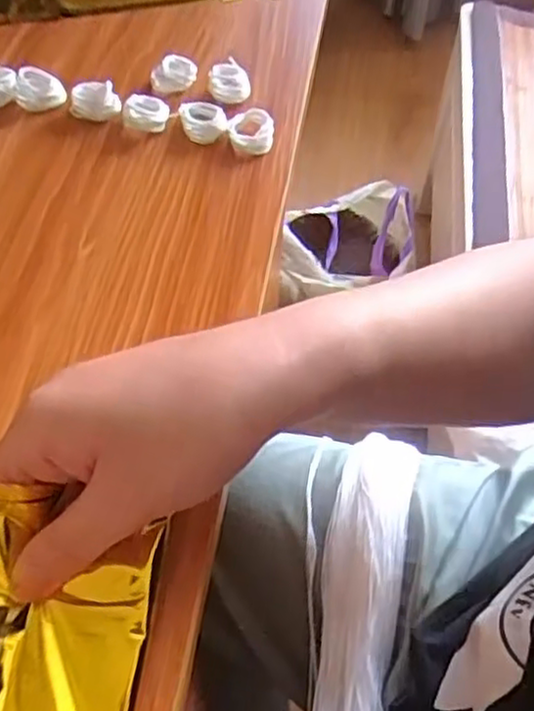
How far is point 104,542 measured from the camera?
258 millimetres

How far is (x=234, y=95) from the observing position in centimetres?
45.7

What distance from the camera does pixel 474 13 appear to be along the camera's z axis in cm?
115.1

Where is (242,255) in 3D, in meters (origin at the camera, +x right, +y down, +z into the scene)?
(-0.013, -0.056, 0.393)

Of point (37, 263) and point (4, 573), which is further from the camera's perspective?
point (37, 263)

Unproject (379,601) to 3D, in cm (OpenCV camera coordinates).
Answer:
(7.8, 16.9, 49.4)

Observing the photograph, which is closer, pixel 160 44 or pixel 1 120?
pixel 1 120

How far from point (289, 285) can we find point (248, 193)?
706mm

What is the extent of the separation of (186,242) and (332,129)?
126.0 cm

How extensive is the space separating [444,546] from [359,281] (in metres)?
0.661

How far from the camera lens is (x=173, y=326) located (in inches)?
14.55

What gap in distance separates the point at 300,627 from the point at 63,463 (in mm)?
360

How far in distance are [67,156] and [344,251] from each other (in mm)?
875

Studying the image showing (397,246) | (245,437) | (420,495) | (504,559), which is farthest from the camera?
(397,246)

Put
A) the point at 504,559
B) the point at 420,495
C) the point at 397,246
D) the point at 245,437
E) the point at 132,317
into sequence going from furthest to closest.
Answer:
1. the point at 397,246
2. the point at 420,495
3. the point at 504,559
4. the point at 132,317
5. the point at 245,437

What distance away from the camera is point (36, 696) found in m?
0.256

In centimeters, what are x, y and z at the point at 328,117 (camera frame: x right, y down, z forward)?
(13.4, -52.0, 152.9)

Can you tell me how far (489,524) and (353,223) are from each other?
807 millimetres

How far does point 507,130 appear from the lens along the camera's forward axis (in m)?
1.039

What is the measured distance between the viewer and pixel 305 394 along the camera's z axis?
0.865 feet

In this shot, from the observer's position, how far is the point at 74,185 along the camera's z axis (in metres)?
0.404

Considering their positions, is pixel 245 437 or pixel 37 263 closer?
pixel 245 437

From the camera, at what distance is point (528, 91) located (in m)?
1.010
